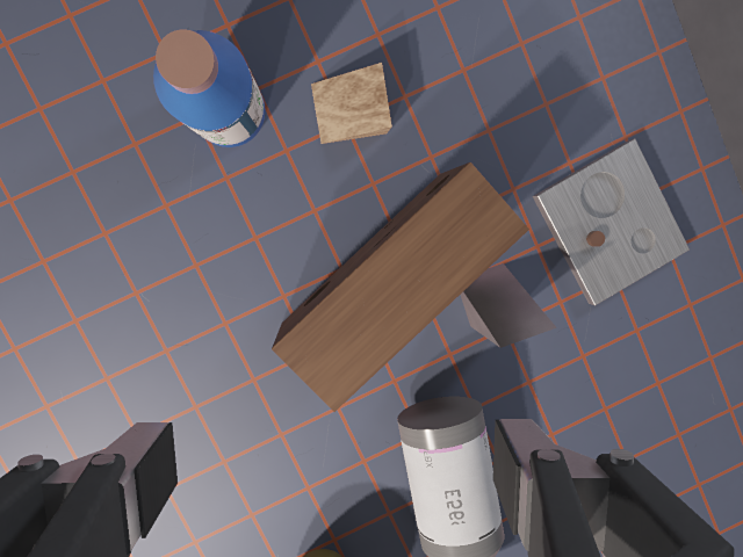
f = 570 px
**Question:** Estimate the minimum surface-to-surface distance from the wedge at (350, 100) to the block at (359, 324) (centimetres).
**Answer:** 5.2

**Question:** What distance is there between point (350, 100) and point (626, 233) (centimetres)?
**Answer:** 24.6

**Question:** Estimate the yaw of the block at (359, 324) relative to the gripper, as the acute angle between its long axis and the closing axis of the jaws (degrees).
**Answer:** 42

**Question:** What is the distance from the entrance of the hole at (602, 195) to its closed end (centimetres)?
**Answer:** 0.5

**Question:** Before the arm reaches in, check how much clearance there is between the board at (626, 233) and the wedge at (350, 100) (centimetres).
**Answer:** 12.9

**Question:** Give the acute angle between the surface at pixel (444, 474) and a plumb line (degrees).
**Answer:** 74

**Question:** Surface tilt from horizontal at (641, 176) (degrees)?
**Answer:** 0

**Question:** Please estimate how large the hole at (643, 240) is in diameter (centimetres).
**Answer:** 2.1

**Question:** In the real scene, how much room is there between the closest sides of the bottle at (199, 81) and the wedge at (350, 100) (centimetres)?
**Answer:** 3.8

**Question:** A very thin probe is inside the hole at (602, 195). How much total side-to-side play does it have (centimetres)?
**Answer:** 3.7

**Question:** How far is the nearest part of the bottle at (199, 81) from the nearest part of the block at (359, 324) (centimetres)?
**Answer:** 12.0

